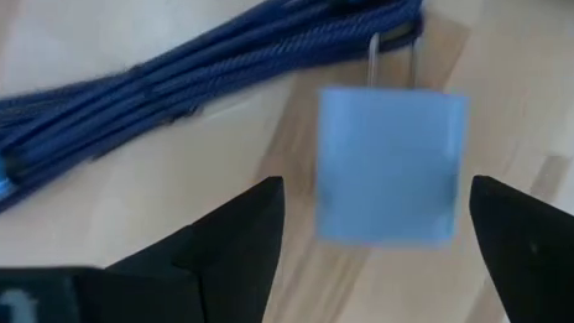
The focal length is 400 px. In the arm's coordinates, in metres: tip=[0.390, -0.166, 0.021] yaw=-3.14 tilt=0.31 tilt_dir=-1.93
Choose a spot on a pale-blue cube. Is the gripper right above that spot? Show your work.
Pale-blue cube: pixel (389, 166)
Where the gripper would land: (380, 192)
Offset right in the image ≈ 0.002 m
Offset up in the image ≈ 0.008 m
Image right, in the arm's axes = (cos(yaw), sin(yaw)) = (cos(-3.14), sin(-3.14)) = (-1.000, -0.002)
Image up, in the arm's axes = (-sin(yaw), cos(yaw)) = (0.002, -1.000)
Move = offset right × image right + offset up × image up = 0.002 × (-1.000, -0.002) + 0.008 × (0.002, -1.000) = (-0.002, -0.008) m
New position = tip + move = (0.390, -0.166) + (-0.002, -0.008) = (0.388, -0.174) m
Distance to move = √((-0.002)² + (-0.008)²) = 0.008 m
Lined up (within 0.02 m)? 0.008 < 0.02, so yes
